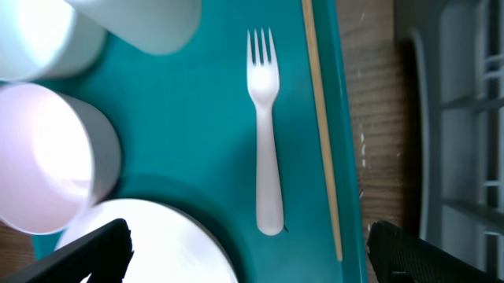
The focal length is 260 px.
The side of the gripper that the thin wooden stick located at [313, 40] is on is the right.
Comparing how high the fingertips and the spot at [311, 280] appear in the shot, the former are higher.
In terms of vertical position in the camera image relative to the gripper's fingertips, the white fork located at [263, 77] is further up.
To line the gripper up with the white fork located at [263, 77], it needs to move 1.0 cm right.
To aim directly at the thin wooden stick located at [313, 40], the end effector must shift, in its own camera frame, up.
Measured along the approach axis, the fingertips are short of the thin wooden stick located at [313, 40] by 13.6 cm.
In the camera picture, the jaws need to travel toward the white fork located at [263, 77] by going up.
